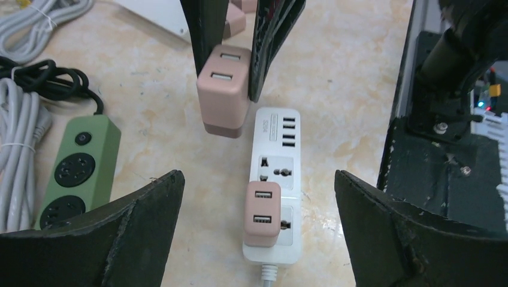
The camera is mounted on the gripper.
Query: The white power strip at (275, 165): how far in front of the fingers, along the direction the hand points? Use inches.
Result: 2.5 in.
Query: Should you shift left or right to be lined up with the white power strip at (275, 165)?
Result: Right.
